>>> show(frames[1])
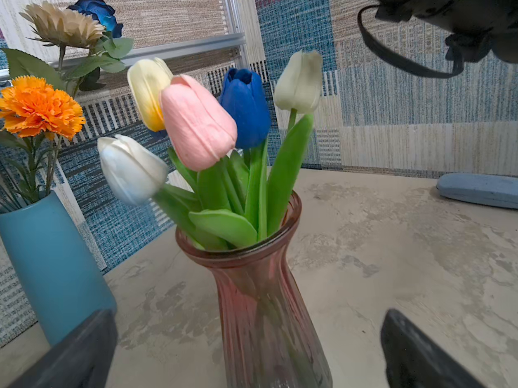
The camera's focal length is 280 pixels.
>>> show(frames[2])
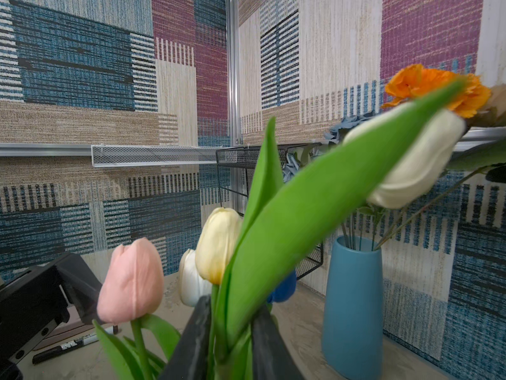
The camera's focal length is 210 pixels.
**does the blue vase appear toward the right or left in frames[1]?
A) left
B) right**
A

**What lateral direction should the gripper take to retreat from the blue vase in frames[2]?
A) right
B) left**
B

